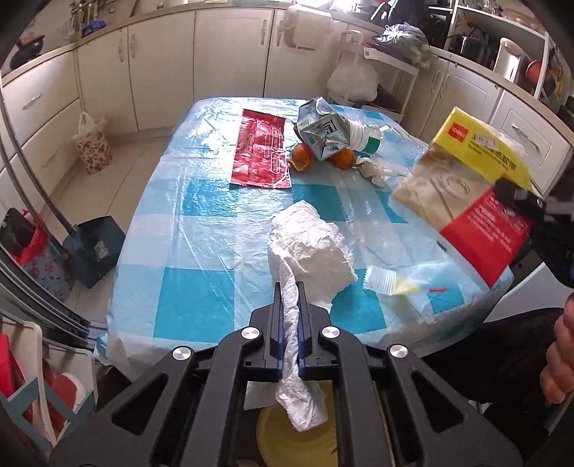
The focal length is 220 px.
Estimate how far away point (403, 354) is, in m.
0.06
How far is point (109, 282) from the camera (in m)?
0.53
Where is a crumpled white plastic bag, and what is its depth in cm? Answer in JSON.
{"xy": [310, 248], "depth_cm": 13.0}
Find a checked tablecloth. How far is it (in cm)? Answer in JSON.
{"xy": [201, 201], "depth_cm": 20.6}
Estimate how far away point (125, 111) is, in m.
0.87
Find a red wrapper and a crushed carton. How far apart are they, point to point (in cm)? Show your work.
Red wrapper: at (260, 153), depth ≈ 26.1 cm
Crushed carton: at (323, 131), depth ≈ 22.0 cm
Offset across the image ≈ 7.3 cm
Depth offset = 26.1 − 22.0 = 4.1 cm
Distance = √(offset across the image² + depth offset²) = √(7.3² + 4.1²) = 8.4 cm
